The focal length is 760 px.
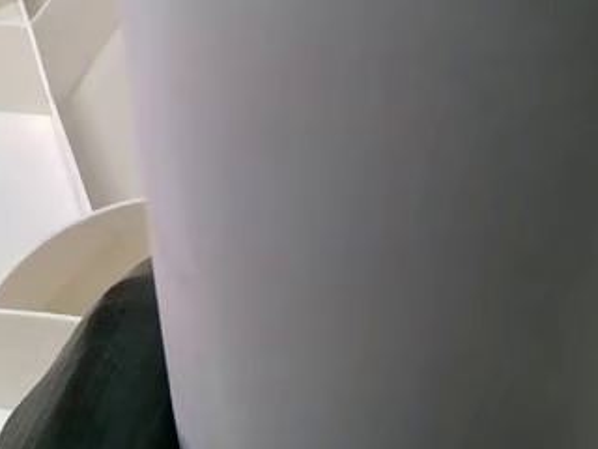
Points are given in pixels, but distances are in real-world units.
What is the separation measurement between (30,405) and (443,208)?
38 mm

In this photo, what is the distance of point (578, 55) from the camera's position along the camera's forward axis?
0.044 meters

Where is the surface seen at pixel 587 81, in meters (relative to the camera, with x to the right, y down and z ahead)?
(0.017, -0.009, 0.045)

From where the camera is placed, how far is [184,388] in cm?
5.9

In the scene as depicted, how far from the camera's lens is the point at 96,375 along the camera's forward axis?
0.063 meters

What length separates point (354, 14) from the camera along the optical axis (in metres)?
0.045

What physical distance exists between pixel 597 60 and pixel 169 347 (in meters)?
0.037

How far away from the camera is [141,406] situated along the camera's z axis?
6.1cm

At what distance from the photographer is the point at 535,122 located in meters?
0.046

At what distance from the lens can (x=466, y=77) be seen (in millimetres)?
45

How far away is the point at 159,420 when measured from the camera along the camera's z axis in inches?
2.40

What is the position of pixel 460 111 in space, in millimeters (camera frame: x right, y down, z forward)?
(10, -7, 46)

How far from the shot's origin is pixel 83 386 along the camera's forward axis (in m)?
0.062

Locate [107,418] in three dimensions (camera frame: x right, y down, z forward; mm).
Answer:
(-15, 15, 60)
